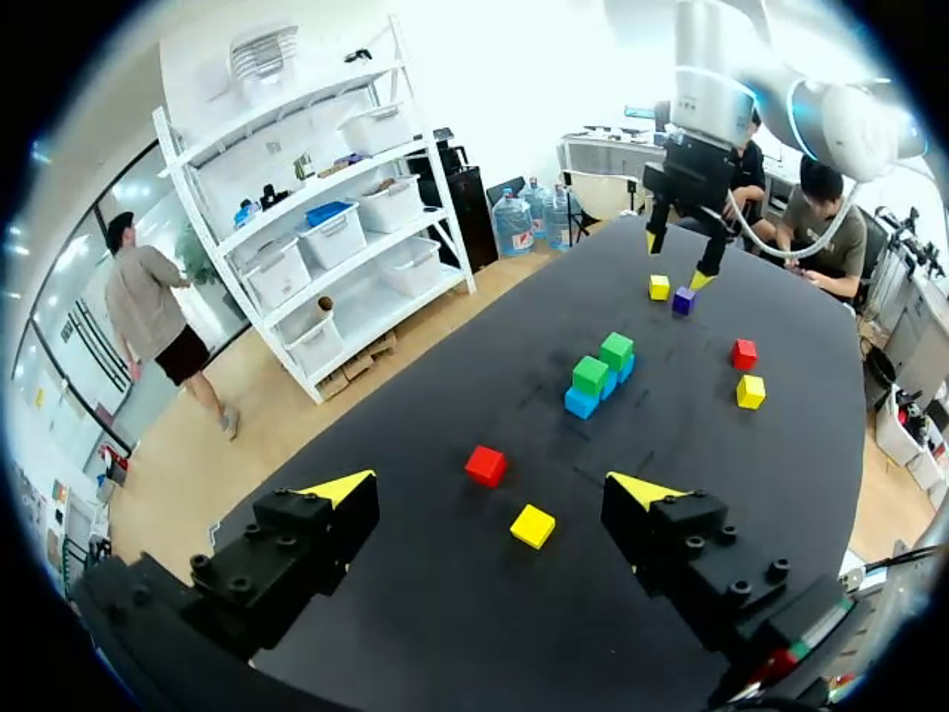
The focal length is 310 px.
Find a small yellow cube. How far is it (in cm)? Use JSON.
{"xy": [660, 288], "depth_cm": 45.2}
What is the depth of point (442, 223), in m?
1.710
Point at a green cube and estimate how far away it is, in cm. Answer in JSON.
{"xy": [587, 371], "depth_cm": 32.5}
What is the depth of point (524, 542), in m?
0.268
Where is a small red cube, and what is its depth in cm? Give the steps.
Location: (485, 466)
Opposite edges: (471, 458), (503, 474)
Size in the image = sqrt((503 - 471)^2 + (474 - 458)^2) = 36 px
Actual size: about 3.7 cm
Distance = focal length * actual size / size in the image = 310 * 3.7 / 36 = 31.9 cm
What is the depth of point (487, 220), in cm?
186.8
